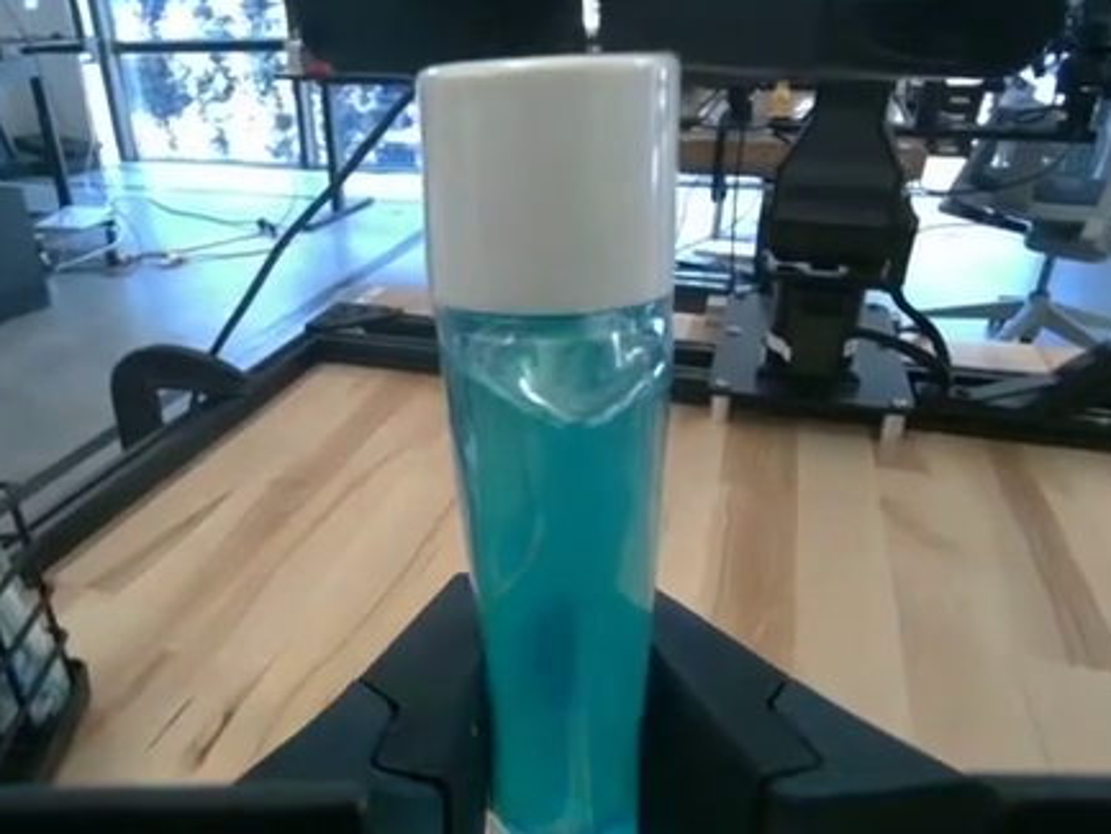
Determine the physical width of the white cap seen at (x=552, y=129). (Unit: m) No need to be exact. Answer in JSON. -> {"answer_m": 0.02}
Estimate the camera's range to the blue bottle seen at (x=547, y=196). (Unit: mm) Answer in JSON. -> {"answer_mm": 61}
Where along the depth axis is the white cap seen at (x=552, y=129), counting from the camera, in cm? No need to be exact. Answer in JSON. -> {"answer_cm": 6}
